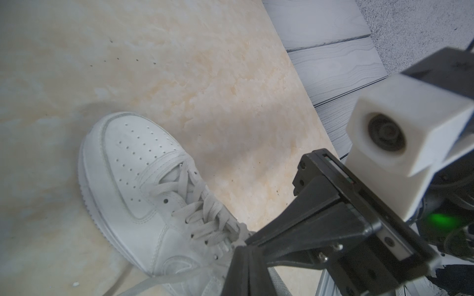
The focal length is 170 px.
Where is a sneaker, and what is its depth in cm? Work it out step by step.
Position in the image: (155, 210)
Endpoints: (112, 244), (199, 175)
Size in the image = √((199 − 112)² + (244 − 175)²) = 111 px
True size ≈ 10.0 cm
Depth = focal length × true size / size in the image = 170 × 10.0 / 111 = 15.3 cm
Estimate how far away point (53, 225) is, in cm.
14.5
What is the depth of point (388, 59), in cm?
49.5
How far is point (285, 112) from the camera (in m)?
0.456
